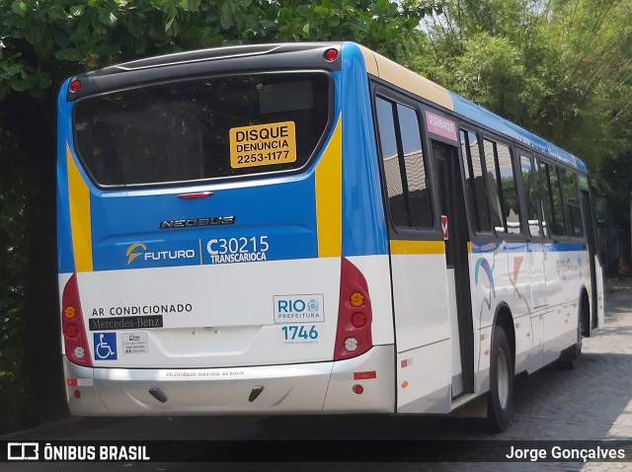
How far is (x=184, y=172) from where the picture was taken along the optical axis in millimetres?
6852

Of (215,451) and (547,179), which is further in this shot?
(547,179)

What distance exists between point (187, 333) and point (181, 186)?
1019 mm

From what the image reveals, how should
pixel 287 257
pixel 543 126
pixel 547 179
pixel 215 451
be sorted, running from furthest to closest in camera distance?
pixel 543 126 > pixel 547 179 > pixel 215 451 > pixel 287 257

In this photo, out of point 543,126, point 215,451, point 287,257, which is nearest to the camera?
point 287,257

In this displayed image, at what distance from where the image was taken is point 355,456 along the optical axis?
27.3 ft

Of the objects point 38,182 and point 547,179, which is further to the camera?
point 547,179

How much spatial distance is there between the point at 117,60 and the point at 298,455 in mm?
3814

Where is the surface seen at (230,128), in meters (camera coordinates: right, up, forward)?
(-0.59, 0.73, 6.73)

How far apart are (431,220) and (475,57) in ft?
40.5

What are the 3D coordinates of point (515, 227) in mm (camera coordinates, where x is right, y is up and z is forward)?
(2094, 88, 10273)

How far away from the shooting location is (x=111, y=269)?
691 centimetres

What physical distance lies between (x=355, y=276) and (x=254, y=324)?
2.49 ft

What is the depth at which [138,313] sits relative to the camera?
6816mm

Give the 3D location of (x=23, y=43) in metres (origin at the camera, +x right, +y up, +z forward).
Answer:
(-2.56, 1.68, 8.57)

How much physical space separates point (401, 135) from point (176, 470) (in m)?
3.36

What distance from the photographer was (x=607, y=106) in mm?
22062

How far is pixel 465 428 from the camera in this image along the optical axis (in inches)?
371

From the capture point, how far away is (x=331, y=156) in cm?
641

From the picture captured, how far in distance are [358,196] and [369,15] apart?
4006mm

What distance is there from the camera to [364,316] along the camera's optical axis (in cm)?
631

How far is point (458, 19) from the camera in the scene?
21.2 metres

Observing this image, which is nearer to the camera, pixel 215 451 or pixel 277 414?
pixel 277 414
